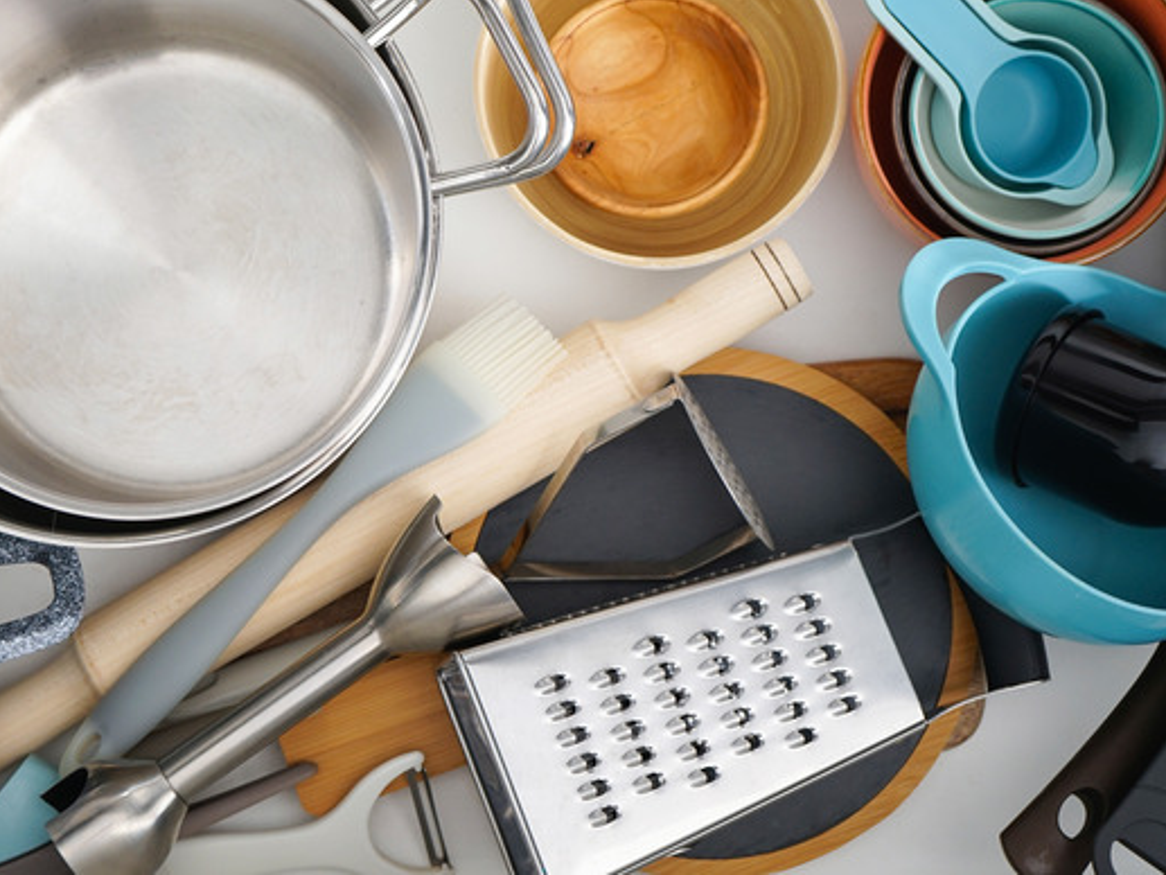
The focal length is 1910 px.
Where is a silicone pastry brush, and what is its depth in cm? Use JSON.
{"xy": [375, 458], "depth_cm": 73.4}
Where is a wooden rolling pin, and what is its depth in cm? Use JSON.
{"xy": [391, 506], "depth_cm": 76.0}
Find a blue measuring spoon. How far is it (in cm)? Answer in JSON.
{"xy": [995, 77], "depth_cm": 76.4}
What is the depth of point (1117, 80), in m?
0.774
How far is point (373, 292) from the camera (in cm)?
71.2
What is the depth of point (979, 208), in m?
0.778
